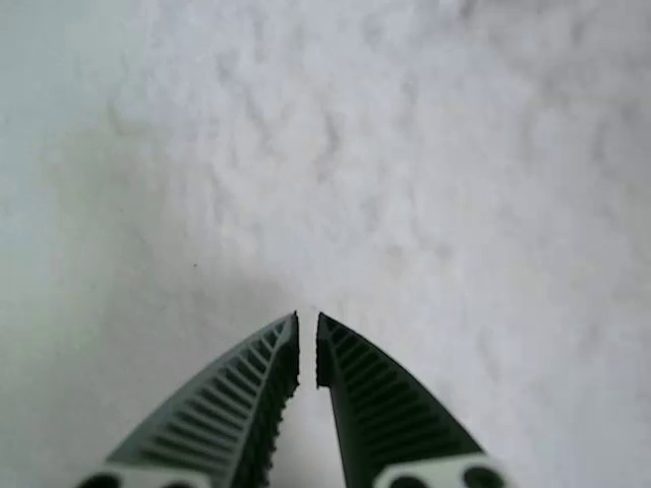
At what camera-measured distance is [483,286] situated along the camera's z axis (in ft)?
0.50

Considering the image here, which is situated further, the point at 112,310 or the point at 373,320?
the point at 112,310

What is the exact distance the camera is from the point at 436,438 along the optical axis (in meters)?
0.09

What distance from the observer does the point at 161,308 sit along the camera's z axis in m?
0.18

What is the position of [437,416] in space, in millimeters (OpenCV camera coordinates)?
(22, 34, 91)

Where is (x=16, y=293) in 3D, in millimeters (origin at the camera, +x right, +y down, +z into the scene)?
(-130, 21, 194)

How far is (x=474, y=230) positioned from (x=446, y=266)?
1.6 cm

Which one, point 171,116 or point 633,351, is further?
point 171,116

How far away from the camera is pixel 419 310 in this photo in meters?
0.16

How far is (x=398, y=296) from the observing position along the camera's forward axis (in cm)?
15.9

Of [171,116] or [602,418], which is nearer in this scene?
[602,418]

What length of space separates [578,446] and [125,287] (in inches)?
6.65

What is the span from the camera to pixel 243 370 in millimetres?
105

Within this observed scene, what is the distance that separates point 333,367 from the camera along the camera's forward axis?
0.361ft

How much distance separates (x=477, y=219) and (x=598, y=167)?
4.1 centimetres

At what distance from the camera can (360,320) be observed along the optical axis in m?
0.16

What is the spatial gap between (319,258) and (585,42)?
0.12 metres

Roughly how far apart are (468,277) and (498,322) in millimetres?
18

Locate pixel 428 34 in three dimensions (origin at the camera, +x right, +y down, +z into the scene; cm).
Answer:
(3.7, -7.5, 16.5)

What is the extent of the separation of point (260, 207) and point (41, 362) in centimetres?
11.2

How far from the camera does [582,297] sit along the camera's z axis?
0.15 m
